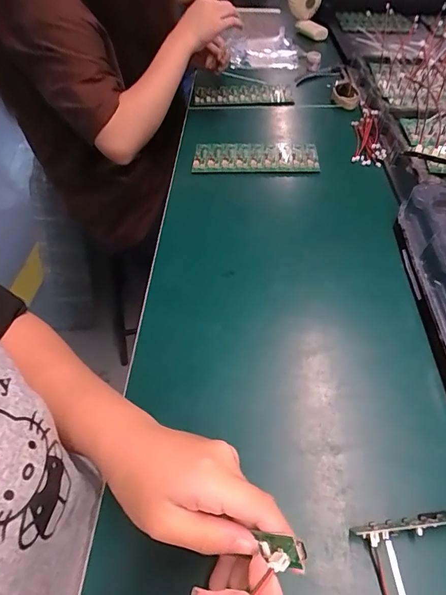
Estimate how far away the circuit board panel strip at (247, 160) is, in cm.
60.1
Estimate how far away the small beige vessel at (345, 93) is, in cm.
72.1
